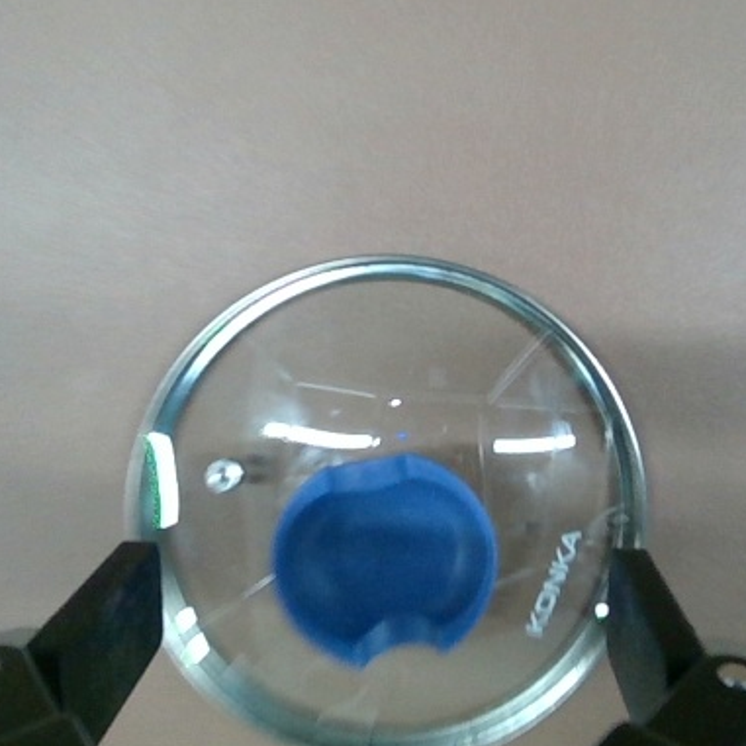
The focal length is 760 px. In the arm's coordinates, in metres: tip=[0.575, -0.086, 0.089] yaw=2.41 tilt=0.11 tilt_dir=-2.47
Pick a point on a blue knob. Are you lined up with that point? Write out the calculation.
Blue knob: pixel (386, 562)
Spot straight below the gripper: (393, 529)
Gap right in the picture ≈ -0.003 m
Gap up in the picture ≈ -0.009 m
Picture right, in the arm's axes = (cos(yaw), sin(yaw)) = (cos(2.41), sin(2.41)) = (-0.744, 0.668)
Picture up, in the arm's axes = (-sin(yaw), cos(yaw)) = (-0.668, -0.744)
Move = gap right × picture right + gap up × picture up = -0.003 × (-0.744, 0.668) + (-0.009) × (-0.668, -0.744) = (0.008, 0.005) m
Goal = tip + move = (0.575, -0.086) + (0.008, 0.005) = (0.583, -0.081) m
Distance to move = √(0.008² + 0.005²) = 0.009 m
Lined up (within 0.02 m)? 0.009 < 0.02, so yes
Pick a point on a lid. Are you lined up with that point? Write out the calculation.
Lid: pixel (390, 414)
Spot straight below the gripper: (393, 529)
Gap right in the picture ≈ -0.003 m
Gap up in the picture ≈ 0.027 m
Picture right, in the arm's axes = (cos(yaw), sin(yaw)) = (cos(2.41), sin(2.41)) = (-0.744, 0.668)
Picture up, in the arm's axes = (-sin(yaw), cos(yaw)) = (-0.668, -0.744)
Move = gap right × picture right + gap up × picture up = -0.003 × (-0.744, 0.668) + 0.027 × (-0.668, -0.744) = (-0.016, -0.022) m
Goal = tip + move = (0.575, -0.086) + (-0.016, -0.022) = (0.559, -0.108) m
Distance to move = √((-0.016)² + (-0.022)²) = 0.027 m
Lined up (within 0.02 m)? 0.027 ≥ 0.02, so no
